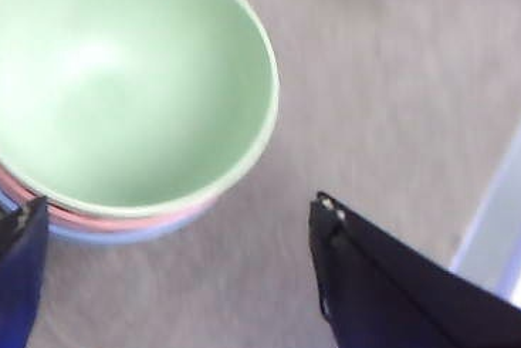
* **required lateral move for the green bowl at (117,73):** Left
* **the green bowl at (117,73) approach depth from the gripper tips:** 0.259 m
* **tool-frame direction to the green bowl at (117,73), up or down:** Down
